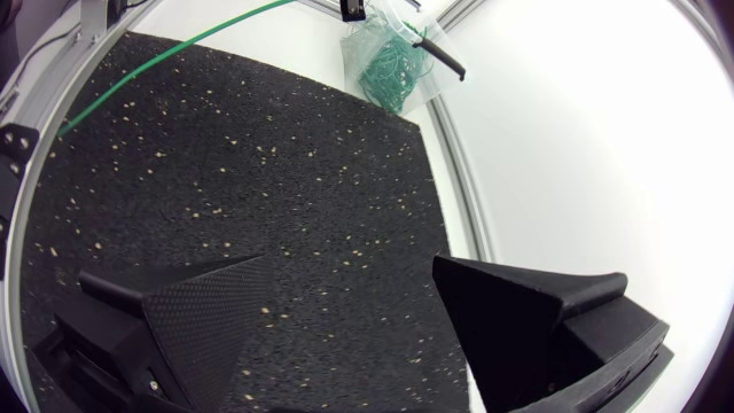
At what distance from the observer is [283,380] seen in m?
0.196

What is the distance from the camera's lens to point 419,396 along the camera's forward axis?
0.850ft

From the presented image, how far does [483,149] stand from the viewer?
1.750 feet

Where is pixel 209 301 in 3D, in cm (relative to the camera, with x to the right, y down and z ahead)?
(-4.0, 2.9, 5.8)

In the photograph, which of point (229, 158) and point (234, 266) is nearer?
point (234, 266)

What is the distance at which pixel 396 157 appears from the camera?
1.428 ft

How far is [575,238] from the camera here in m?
0.330

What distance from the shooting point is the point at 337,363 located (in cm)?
23.3

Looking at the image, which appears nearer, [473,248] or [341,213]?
[341,213]

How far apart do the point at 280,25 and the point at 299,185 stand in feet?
1.238

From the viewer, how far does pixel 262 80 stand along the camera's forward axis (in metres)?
0.338

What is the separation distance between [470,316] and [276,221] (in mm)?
232

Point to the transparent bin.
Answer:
(395, 57)

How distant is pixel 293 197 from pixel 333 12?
577 millimetres

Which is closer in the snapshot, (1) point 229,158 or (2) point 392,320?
(1) point 229,158

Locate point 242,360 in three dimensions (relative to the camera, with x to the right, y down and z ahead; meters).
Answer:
(-0.103, 0.152, 0.185)

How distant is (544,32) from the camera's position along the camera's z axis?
1.297 ft

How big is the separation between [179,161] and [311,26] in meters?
0.451

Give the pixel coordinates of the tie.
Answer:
[168, 53]
